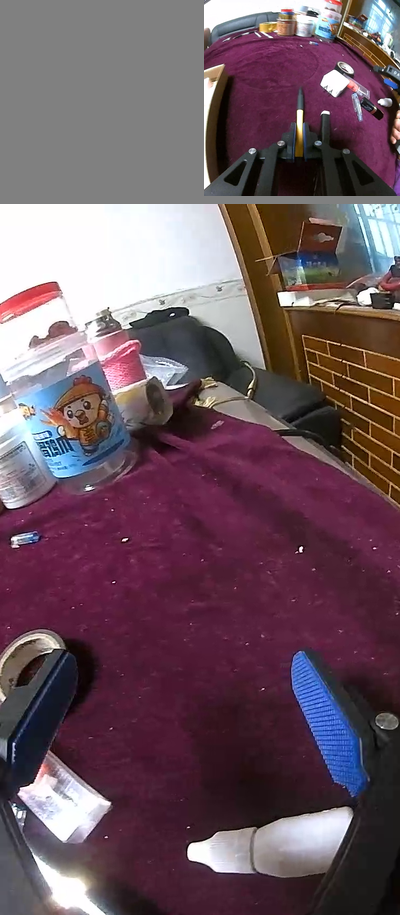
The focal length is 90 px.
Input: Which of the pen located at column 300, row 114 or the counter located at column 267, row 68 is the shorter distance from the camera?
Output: the pen
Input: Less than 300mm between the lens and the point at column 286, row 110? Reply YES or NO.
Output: YES
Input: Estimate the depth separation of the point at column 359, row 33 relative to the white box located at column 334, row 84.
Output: 572mm
